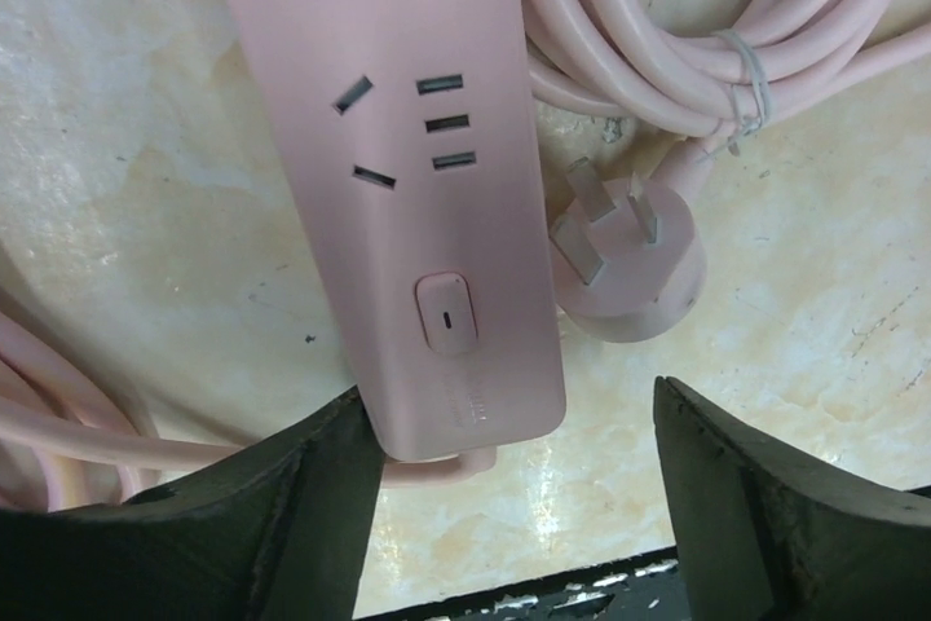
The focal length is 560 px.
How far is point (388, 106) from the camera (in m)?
0.089
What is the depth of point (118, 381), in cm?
13.1
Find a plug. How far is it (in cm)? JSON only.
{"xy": [622, 236], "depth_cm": 12.1}
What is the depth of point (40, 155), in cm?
10.7
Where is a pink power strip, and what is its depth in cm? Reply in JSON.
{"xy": [391, 76], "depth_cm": 8.7}
